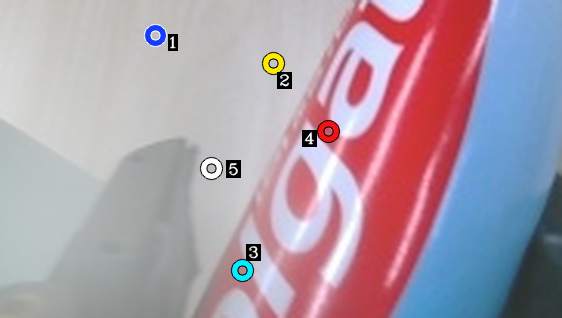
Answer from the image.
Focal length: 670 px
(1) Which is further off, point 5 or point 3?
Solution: Point 5.
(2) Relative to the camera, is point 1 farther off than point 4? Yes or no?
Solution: Yes.
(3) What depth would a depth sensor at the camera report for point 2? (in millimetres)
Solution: 229 millimetres.
